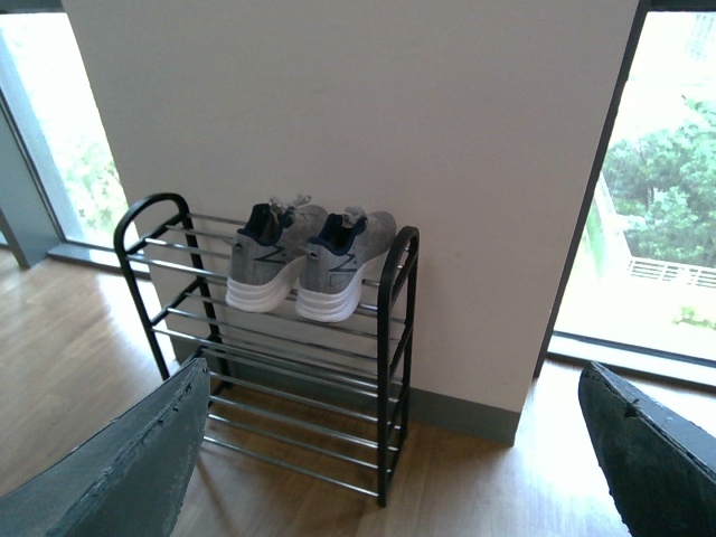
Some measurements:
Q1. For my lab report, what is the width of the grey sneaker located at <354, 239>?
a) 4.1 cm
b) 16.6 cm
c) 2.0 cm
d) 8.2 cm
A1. d

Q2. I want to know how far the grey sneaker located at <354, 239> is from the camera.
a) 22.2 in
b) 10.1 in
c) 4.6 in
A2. a

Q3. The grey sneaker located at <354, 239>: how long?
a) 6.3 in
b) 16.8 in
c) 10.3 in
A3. a

